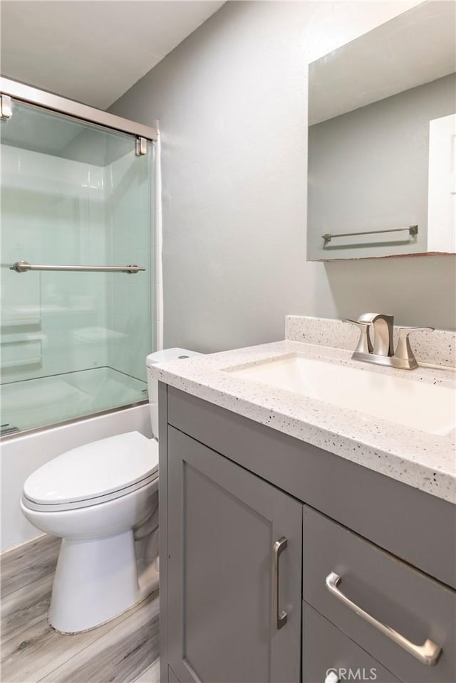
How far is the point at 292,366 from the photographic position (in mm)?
1084

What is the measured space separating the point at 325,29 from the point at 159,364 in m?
1.11

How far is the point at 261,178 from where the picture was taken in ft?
4.39

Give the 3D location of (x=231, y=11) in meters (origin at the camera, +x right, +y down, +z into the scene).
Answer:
(0.02, -1.27, 1.42)

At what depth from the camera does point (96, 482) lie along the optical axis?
117 centimetres

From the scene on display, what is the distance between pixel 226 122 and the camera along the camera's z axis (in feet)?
4.85

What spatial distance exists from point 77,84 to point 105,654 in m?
2.52

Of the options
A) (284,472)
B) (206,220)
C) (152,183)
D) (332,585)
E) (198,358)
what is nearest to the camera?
(332,585)

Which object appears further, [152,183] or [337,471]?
[152,183]

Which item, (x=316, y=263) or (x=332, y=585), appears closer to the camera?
(x=332, y=585)

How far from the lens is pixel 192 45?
1.62 m

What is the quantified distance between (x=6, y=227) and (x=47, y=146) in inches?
18.0

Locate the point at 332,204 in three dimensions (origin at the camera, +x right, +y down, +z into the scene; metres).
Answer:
(0.31, -0.41, 1.10)

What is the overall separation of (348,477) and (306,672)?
1.15ft

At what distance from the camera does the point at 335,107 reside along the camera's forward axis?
3.52 ft

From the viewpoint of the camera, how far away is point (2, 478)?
1497mm

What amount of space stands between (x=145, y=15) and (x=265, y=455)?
1.80 m

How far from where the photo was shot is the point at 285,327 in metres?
1.29

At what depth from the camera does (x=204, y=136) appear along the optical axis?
62.9 inches

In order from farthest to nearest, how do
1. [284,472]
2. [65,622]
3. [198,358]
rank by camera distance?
[65,622] > [198,358] > [284,472]

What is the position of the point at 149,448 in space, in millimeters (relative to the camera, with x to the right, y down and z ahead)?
(-297, 405, 1396)

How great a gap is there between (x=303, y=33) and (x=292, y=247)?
66cm

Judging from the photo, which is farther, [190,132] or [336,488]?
[190,132]
